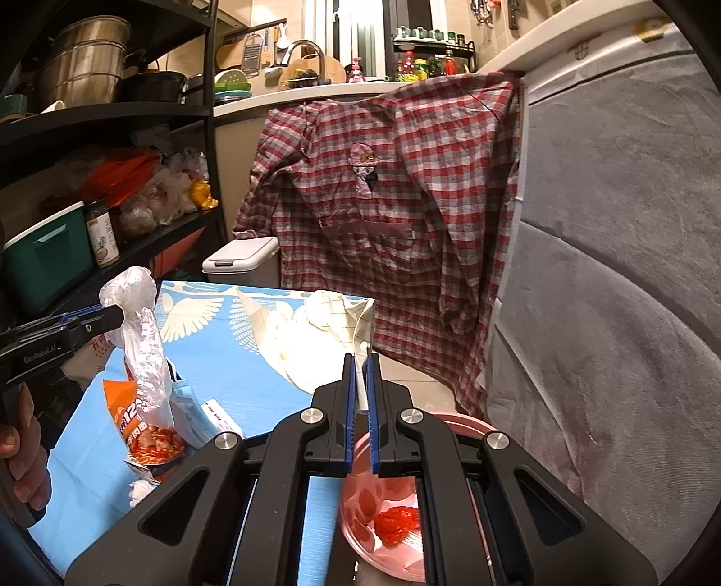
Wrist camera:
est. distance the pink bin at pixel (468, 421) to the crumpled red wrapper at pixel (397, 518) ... 25 centimeters
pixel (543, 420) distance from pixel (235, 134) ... 106 centimeters
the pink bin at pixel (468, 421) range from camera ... 35 centimeters
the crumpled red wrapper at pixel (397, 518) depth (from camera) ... 38 centimeters
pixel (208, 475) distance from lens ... 5 centimeters
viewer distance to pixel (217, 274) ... 72 centimeters
